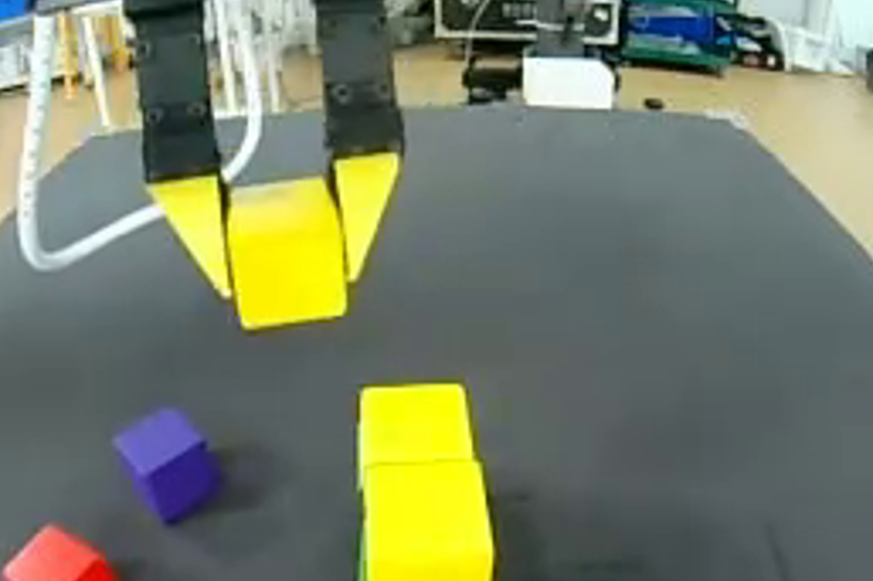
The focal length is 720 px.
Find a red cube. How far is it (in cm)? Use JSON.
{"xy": [62, 579], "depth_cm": 22.9}
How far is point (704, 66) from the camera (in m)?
3.41
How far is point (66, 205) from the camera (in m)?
0.54
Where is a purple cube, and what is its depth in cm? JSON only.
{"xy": [168, 456], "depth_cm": 27.4}
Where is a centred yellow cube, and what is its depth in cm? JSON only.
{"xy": [433, 545], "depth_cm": 16.7}
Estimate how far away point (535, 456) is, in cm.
31.0
